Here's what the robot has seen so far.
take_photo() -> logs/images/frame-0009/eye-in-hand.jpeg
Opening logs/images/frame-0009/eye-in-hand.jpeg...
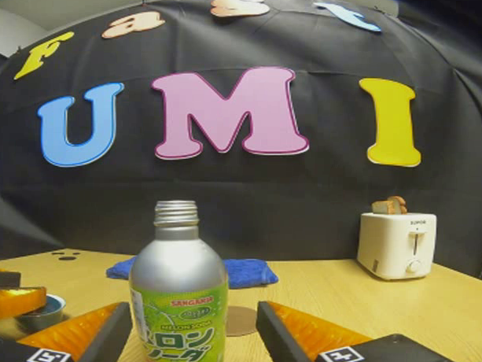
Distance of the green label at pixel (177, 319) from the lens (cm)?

13.4 centimetres

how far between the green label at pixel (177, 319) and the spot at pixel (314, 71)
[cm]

69.0 centimetres

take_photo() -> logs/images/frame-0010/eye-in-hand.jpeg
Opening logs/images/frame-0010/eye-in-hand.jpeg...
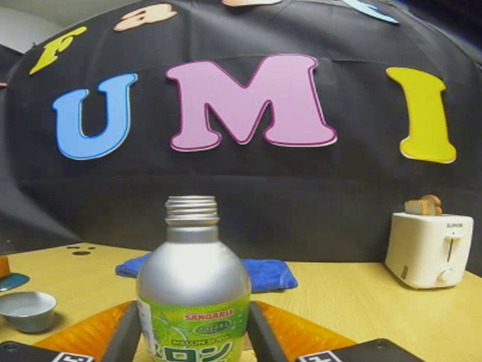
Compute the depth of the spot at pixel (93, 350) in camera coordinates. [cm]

7.0 centimetres

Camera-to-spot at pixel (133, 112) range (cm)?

58.7 centimetres

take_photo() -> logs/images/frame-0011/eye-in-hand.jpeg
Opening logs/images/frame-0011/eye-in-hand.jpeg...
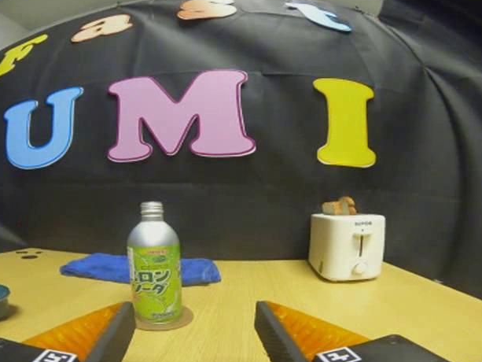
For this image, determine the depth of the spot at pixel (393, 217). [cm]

63.4 centimetres

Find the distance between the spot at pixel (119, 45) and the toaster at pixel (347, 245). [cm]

83.3 centimetres

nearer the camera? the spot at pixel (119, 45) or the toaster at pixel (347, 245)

The toaster at pixel (347, 245)

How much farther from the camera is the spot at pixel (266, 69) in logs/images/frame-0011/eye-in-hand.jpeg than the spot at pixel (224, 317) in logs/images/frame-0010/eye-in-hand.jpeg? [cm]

51.6 centimetres

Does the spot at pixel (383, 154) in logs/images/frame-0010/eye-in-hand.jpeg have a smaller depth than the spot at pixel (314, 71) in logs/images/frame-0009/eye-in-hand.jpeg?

Yes

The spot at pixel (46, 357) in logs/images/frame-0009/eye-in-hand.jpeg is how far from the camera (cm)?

4.7 centimetres

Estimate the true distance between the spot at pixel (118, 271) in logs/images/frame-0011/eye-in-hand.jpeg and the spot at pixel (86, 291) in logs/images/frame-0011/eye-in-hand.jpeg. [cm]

10.4 centimetres

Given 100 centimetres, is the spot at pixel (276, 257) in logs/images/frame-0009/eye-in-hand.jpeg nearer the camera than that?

Yes

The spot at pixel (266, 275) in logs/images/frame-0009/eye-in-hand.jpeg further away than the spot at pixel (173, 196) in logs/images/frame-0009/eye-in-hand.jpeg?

No

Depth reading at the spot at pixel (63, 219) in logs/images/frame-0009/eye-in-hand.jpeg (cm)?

60.0 centimetres

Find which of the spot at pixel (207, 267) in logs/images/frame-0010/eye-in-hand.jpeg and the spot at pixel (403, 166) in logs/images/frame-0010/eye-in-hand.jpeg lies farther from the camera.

The spot at pixel (403, 166) in logs/images/frame-0010/eye-in-hand.jpeg

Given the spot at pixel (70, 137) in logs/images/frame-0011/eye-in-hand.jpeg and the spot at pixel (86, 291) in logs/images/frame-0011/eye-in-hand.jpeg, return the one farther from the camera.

The spot at pixel (70, 137) in logs/images/frame-0011/eye-in-hand.jpeg

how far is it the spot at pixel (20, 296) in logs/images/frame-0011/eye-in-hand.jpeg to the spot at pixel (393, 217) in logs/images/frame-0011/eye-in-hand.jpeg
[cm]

92.4 centimetres

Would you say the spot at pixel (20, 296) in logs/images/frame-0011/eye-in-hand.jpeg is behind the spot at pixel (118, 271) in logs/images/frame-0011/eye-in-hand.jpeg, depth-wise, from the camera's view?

No

